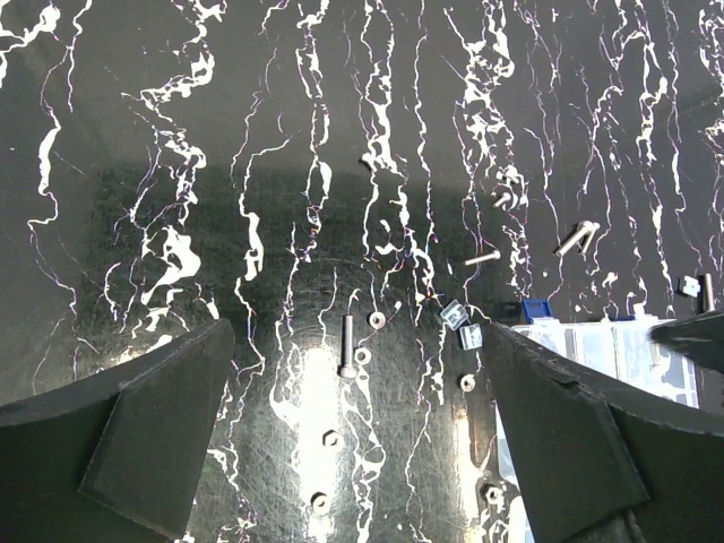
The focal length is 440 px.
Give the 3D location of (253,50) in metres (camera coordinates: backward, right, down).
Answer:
(-0.357, -0.089, -0.184)

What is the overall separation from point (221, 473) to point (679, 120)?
600mm

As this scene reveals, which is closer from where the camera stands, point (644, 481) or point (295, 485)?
point (644, 481)

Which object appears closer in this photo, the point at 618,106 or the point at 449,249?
the point at 449,249

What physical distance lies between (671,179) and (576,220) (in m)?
0.151

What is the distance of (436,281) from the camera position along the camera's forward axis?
38.3 centimetres

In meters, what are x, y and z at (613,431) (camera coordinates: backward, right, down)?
(-0.074, 0.043, 0.027)

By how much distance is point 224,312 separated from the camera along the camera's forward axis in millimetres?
325

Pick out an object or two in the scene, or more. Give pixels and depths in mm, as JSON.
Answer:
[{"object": "long silvery screw", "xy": [346, 346], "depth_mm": 346}]

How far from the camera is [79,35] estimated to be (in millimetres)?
318

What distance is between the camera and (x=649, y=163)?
1.584 ft

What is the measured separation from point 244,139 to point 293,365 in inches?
7.11

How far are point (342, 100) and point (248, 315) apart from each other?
19.8 cm

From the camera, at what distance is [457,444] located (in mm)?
370

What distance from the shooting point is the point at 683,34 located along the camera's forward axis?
1.732ft

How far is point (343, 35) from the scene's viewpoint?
0.384 metres

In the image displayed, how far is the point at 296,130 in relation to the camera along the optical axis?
0.360 metres

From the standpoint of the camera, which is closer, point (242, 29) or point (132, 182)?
point (132, 182)
